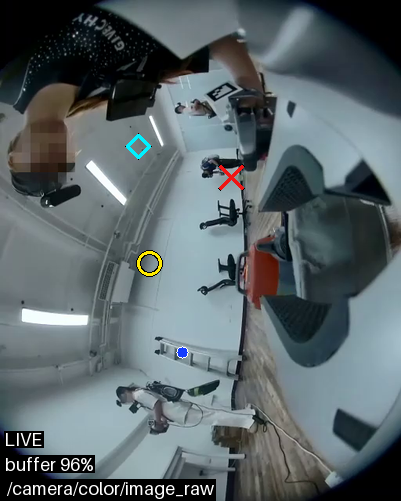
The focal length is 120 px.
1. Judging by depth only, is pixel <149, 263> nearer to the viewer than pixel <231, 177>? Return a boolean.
True
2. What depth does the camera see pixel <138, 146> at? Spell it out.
Three hundred thirty-nine centimetres
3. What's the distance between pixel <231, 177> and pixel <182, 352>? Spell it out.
Five hundred fifty-five centimetres
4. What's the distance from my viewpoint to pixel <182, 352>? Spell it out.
Two hundred seventeen centimetres
